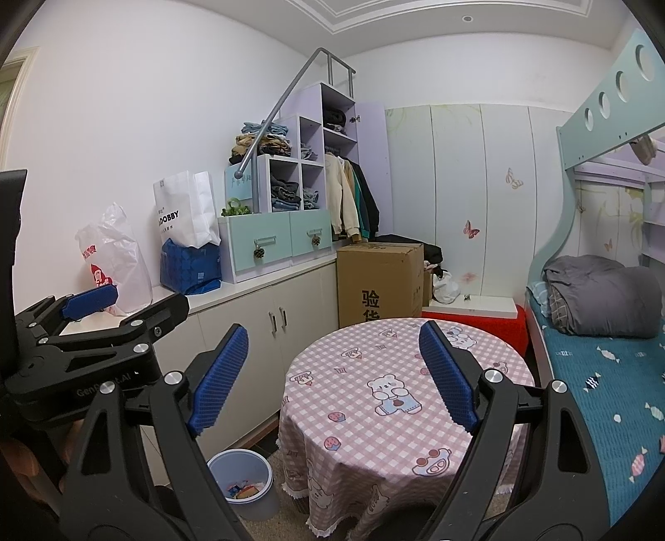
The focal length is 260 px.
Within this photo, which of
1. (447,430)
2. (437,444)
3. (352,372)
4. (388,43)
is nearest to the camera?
(437,444)

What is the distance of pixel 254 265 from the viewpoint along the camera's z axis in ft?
3.809

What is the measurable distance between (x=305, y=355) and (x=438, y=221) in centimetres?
157.6

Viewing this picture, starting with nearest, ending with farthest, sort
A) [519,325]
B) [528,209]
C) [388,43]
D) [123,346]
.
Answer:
[123,346]
[519,325]
[528,209]
[388,43]

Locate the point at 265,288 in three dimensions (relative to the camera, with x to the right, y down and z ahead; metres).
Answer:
(-0.296, 0.138, 1.085)

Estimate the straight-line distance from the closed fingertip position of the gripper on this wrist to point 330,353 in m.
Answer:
0.544

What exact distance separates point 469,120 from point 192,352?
2198 mm

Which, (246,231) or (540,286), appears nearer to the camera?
(246,231)

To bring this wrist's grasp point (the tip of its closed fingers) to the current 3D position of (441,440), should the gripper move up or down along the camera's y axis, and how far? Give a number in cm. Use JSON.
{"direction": "down", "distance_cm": 26.2}

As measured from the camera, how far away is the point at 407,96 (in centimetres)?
176.5

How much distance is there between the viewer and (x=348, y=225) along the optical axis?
64.64 inches

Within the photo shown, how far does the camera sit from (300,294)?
1.290 m

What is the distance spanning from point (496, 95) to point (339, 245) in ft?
5.637

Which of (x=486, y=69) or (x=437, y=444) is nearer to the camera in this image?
(x=437, y=444)

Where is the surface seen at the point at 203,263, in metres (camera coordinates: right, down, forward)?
(-0.540, 0.030, 0.973)

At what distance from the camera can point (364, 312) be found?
147.5 centimetres

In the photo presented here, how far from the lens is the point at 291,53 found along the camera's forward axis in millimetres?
1717

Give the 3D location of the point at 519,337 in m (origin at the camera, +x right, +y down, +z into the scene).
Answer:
(1.228, 0.536, 1.298)

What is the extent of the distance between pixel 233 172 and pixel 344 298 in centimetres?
98.7

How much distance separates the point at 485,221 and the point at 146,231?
2.135 meters

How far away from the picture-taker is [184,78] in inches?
40.38

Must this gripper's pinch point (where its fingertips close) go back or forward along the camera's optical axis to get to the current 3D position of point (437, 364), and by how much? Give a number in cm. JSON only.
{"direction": "back", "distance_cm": 3.6}

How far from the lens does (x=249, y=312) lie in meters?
1.012

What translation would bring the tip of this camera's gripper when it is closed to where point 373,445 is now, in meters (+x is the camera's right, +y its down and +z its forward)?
(0.062, 0.266, 0.197)

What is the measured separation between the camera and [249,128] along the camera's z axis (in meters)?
1.311

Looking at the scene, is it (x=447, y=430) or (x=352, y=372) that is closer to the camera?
(x=447, y=430)

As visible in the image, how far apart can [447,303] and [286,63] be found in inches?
90.63
